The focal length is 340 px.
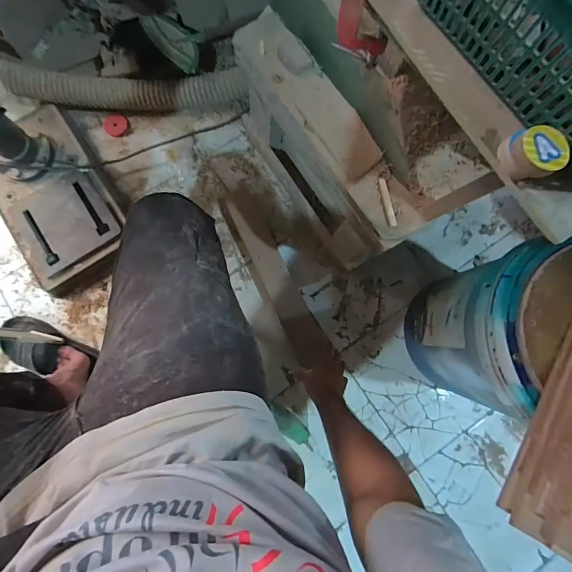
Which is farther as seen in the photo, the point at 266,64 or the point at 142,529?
the point at 266,64

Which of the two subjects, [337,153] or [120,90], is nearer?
[337,153]

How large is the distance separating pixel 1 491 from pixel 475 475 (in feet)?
2.89

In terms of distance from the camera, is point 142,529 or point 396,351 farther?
point 396,351

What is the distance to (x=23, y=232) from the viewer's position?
0.76 metres

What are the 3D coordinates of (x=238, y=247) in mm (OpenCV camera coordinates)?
(-120, -98, 843)

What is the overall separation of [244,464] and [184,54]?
86.9 cm

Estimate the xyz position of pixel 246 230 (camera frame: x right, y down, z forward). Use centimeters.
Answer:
(-9.6, -13.5, 80.3)

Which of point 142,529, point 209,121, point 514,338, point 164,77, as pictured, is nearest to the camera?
point 142,529

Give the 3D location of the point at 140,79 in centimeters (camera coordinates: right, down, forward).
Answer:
(-36.3, -51.4, 79.6)

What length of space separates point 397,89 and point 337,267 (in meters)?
0.48

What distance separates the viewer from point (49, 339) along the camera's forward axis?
60.1 centimetres

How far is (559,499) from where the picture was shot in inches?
15.05

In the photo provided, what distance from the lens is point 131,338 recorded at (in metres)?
0.42

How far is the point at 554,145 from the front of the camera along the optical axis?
0.23m

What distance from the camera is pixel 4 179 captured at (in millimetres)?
783

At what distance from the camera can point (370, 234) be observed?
0.55m

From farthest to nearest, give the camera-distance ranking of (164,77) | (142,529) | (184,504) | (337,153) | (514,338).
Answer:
(164,77)
(337,153)
(514,338)
(184,504)
(142,529)

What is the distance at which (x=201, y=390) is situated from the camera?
40.5cm

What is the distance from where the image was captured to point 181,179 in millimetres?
853

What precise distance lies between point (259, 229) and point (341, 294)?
0.27 m

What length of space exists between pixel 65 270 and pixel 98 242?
99 millimetres

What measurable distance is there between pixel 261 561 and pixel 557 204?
318mm
